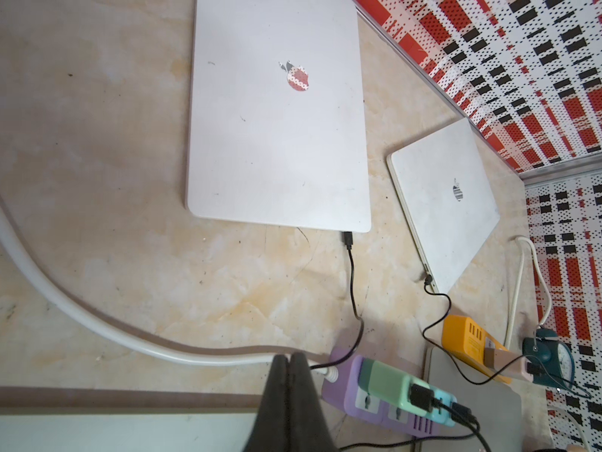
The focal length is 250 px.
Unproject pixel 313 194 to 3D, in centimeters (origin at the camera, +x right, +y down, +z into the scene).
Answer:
(1.2, -3.1, 26.6)

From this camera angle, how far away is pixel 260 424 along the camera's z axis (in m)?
0.064

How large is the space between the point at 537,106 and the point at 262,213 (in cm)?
70.3

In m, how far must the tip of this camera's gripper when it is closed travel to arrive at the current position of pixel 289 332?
0.155

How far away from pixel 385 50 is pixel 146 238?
1.438 feet

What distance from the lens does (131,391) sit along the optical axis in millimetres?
165

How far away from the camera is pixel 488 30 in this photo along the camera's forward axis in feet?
1.512

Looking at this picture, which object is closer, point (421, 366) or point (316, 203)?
point (316, 203)

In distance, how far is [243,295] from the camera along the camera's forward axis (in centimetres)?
22.1

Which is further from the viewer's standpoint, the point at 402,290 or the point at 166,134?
the point at 402,290

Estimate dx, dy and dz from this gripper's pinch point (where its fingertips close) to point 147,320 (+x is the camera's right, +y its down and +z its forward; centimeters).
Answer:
(-10.5, 1.4, 8.1)

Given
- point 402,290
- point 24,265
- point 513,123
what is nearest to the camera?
point 24,265

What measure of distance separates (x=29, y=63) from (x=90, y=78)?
1.26 inches

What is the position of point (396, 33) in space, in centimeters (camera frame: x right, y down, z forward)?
(17.4, -33.4, 47.7)

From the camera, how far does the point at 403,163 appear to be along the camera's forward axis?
375 millimetres

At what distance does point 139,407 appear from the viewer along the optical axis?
6.52 inches

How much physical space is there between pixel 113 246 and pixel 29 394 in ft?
0.286

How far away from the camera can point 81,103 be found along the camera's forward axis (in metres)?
0.170

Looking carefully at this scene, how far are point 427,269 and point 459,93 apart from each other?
42.2 cm

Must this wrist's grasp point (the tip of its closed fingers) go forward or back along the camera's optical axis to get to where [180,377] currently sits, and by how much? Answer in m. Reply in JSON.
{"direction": "forward", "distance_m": 0.088}

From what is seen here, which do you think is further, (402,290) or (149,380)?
(402,290)

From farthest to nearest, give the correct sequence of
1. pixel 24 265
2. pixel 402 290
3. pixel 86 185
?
1. pixel 402 290
2. pixel 86 185
3. pixel 24 265

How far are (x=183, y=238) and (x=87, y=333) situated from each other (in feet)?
0.269

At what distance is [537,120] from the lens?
0.619 metres

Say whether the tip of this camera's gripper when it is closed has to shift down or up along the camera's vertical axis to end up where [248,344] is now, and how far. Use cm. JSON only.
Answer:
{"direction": "down", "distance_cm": 4.6}

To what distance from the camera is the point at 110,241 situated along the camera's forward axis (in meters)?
0.169

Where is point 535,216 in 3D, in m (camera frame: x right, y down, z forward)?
(0.671, -0.027, 0.769)
